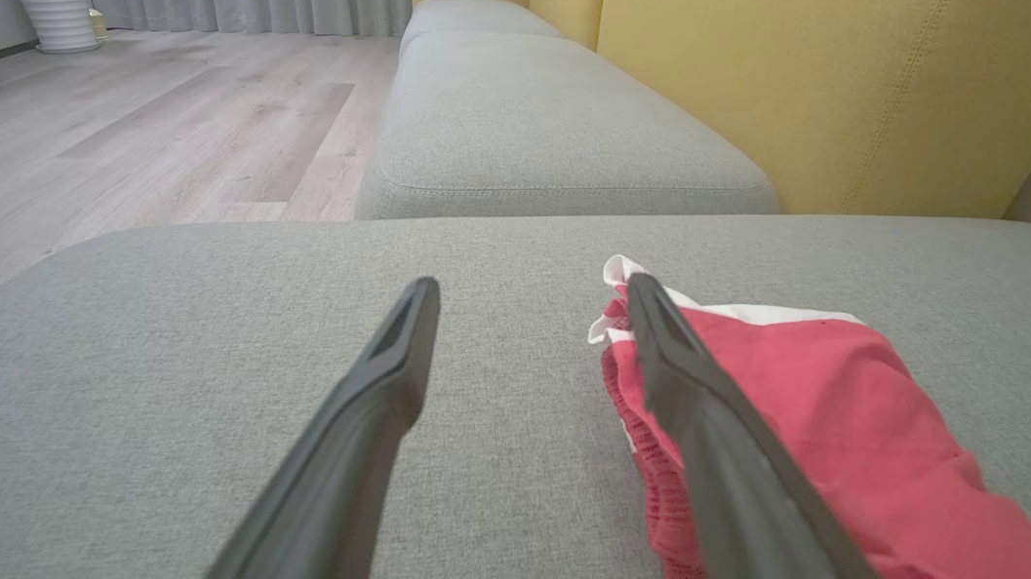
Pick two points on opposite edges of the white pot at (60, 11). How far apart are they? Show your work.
Physical size: about 27.3 cm
Edges: (31, 17), (88, 6)
Size in pixels = sqrt((88 - 31)^2 + (17 - 6)^2) = 58 px
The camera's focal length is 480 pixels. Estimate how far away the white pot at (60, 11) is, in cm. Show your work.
Depth = focal length * physical size / size in pixels = 480 * 27.3 / 58 = 225.9 cm
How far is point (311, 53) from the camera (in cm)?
277.3
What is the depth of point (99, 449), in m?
0.200
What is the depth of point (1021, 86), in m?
0.529
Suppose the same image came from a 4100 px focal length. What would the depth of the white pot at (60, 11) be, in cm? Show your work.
Depth = focal length * physical size / size in pixels = 4100 * 27.3 / 58 = 1929.8 cm
